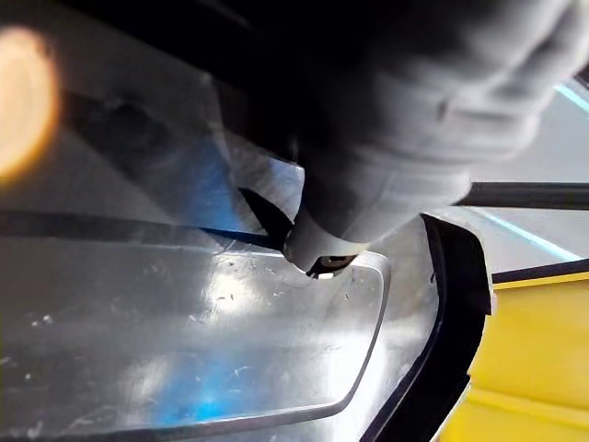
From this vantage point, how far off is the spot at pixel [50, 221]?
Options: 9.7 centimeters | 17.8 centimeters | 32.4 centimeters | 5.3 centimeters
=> 9.7 centimeters
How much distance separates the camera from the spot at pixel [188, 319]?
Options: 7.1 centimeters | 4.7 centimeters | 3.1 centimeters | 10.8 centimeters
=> 10.8 centimeters
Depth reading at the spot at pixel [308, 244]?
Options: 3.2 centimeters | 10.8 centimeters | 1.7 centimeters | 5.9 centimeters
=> 10.8 centimeters
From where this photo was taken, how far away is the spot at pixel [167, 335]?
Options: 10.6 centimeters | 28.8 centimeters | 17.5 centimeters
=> 10.6 centimeters
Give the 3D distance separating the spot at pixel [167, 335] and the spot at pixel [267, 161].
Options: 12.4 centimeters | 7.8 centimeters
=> 7.8 centimeters
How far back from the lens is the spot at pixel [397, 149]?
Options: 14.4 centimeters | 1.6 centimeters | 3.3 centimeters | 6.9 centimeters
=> 6.9 centimeters
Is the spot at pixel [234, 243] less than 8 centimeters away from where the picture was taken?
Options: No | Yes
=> No
